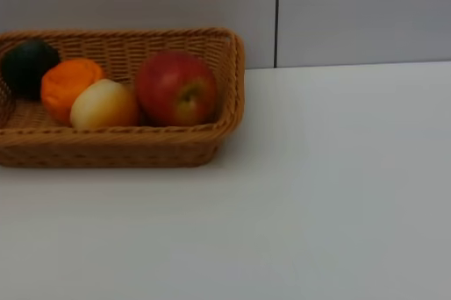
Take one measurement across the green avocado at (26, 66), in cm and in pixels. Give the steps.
Real size ≈ 7.1 cm
Opposite edges: (12, 94), (41, 40)
Apparent size = √((41 - 12)² + (94 - 40)²) = 61 px
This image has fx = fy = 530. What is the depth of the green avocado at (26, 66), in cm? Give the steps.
Depth = focal length · real size / apparent size = 530 · 7.1 / 61 = 61.7 cm
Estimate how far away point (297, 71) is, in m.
0.681
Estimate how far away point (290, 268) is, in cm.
46.6
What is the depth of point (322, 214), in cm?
50.9
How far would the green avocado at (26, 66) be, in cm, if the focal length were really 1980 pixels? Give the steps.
Depth = focal length · real size / apparent size = 1980 · 7.1 / 61 = 230.5 cm
